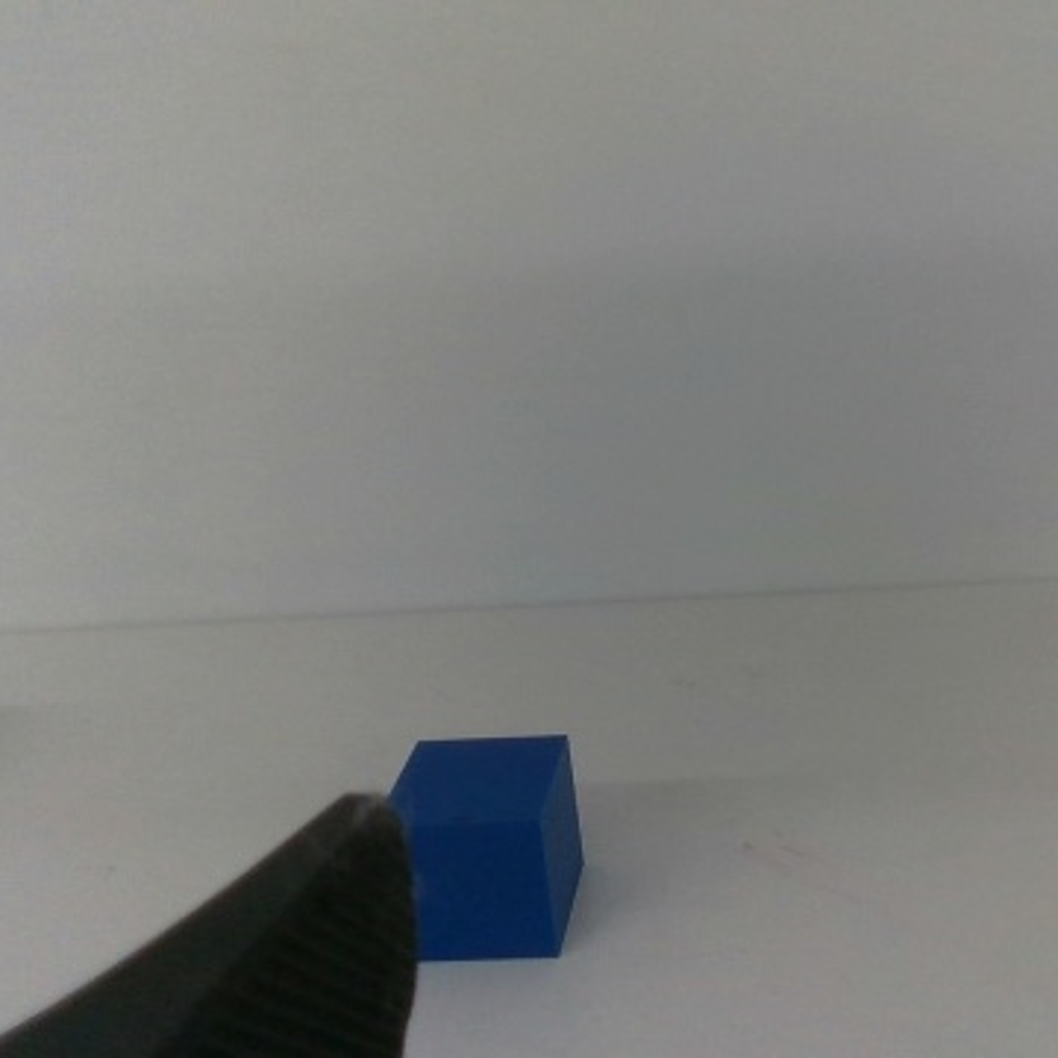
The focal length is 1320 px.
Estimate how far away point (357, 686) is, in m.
0.609
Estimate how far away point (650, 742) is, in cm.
53.9
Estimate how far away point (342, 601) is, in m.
0.689
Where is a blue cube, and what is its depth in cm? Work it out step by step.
Position in the image: (483, 797)
Edge pixels: (482, 738), (492, 956)
Size in the image = √((492 − 482)² + (956 − 738)²) = 218 px
Real size ≈ 6.8 cm
Depth = focal length × real size ÷ size in the image = 1320 × 6.8 ÷ 218 = 41.2 cm
